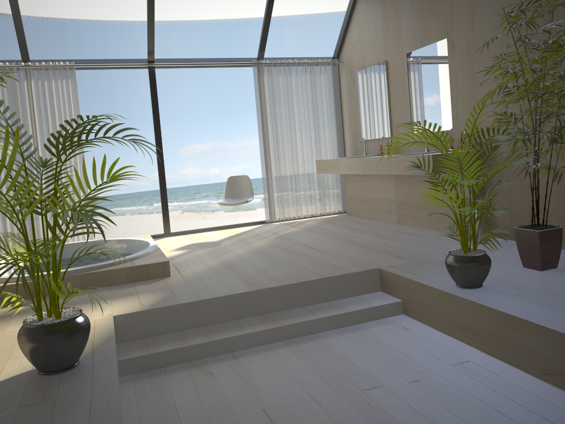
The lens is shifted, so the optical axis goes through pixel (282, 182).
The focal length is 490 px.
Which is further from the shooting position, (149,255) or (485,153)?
(149,255)

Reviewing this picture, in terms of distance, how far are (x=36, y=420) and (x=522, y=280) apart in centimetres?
264

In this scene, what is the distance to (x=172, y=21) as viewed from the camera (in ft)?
52.1

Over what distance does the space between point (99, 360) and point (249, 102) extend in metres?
14.6

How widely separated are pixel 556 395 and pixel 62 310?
224cm

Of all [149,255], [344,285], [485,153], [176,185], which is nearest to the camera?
[485,153]

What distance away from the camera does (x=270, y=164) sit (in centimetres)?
627

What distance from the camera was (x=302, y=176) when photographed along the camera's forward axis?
6.45 meters

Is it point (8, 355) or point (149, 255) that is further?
point (149, 255)

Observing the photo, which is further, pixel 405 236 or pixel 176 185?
pixel 176 185

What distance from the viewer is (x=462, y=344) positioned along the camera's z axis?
2737 millimetres

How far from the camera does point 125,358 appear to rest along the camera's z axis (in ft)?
8.85

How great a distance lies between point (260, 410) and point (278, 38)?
50.4 feet

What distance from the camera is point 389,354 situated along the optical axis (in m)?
2.68

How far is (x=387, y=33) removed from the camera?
552 centimetres

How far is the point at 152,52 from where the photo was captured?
5.76 metres

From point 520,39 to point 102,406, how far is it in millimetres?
2965

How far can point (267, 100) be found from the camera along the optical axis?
247 inches

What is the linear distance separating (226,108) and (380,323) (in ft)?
45.4

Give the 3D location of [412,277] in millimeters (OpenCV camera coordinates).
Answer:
(853, 625, 3207)

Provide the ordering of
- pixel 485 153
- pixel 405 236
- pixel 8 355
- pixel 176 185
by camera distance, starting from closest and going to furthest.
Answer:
1. pixel 8 355
2. pixel 485 153
3. pixel 405 236
4. pixel 176 185

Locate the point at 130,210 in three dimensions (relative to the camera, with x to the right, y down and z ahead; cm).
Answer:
(-487, 89, 1564)

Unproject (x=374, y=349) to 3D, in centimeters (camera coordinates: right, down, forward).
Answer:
(52, 94, 277)
